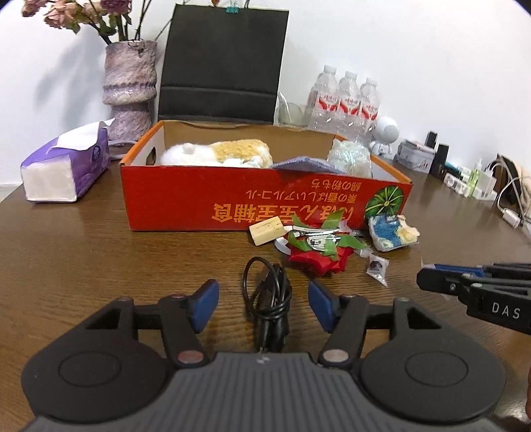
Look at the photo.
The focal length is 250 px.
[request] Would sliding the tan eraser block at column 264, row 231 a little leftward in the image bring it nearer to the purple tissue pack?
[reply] Yes.
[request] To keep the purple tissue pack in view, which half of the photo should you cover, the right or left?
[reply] Right.
